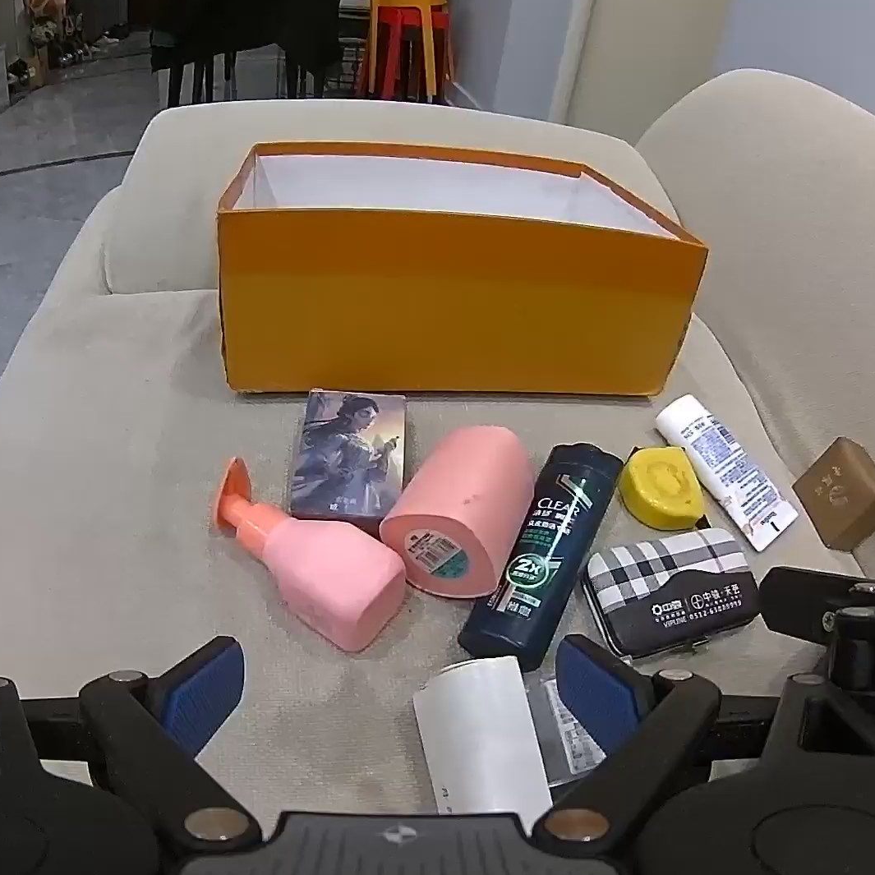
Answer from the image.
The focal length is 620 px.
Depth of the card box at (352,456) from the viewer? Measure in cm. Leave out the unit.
30.8
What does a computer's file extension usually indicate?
It usually indicates the type or format of the file.
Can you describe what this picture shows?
A gripper faces a beige sofa with an open orange box and various small items, including bottles, a tube and a checked case, spread in front of it.
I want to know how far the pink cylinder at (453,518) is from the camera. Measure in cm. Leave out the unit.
24.8
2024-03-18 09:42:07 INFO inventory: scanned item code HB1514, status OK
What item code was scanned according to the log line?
The scanned item code was HB1514.
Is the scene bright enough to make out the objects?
Yes, it is well lit.
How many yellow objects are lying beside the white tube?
There is one yellow object beside the white tube.
